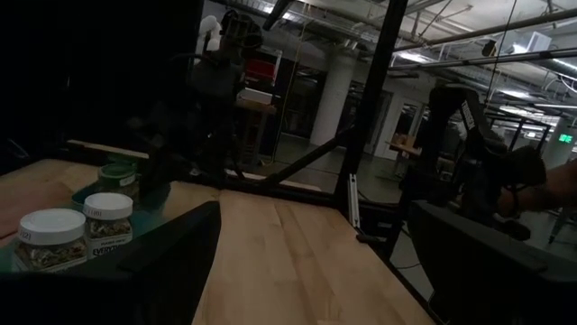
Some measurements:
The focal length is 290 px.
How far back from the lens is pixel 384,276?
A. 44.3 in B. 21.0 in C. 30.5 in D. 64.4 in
B. 21.0 in
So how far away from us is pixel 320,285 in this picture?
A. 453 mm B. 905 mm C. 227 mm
A. 453 mm
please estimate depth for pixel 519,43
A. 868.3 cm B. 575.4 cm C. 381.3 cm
C. 381.3 cm
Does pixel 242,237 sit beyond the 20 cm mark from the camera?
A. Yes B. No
A. Yes
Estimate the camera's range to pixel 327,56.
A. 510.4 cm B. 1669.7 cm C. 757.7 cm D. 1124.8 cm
A. 510.4 cm
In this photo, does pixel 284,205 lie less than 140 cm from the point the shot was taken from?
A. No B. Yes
B. Yes
